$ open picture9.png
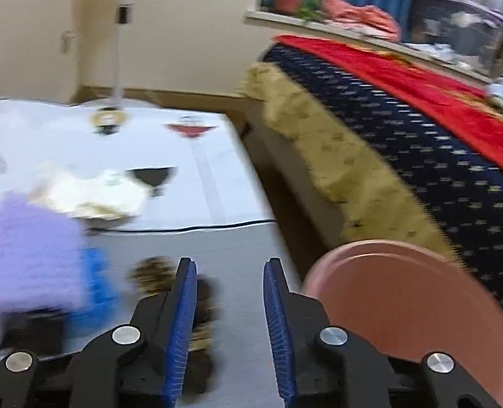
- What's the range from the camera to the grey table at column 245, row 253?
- Roughly 32.8 cm from the viewpoint.
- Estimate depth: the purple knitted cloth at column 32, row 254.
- About 20.5 cm.
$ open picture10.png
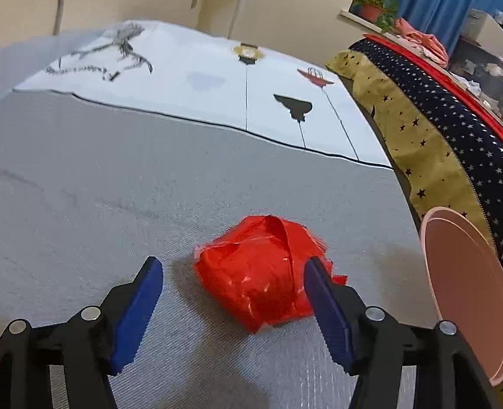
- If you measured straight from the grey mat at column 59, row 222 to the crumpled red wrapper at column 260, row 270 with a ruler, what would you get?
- Approximately 12.6 cm.
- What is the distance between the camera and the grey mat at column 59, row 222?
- About 13.7 cm.
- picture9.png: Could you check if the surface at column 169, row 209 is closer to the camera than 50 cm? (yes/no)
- yes
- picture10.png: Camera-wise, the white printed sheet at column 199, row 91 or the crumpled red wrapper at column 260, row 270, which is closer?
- The crumpled red wrapper is closer.
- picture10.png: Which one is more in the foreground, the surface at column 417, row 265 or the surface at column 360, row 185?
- Looks like the surface at column 417, row 265.
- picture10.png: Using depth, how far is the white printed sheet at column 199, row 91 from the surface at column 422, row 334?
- Looks like 31.3 cm.
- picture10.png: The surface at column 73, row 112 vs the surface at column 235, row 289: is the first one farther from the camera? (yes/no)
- yes
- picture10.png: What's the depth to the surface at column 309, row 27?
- It's 124.4 cm away.
